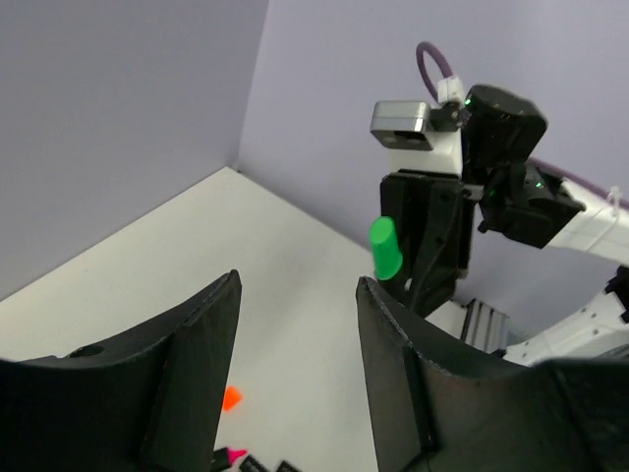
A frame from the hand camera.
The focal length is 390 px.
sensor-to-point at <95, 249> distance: 714 mm
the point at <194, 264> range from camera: 760 mm
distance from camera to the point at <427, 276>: 291 mm
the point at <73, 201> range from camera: 615 mm
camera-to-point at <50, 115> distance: 503 mm
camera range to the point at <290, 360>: 678 mm
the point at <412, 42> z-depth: 713 mm
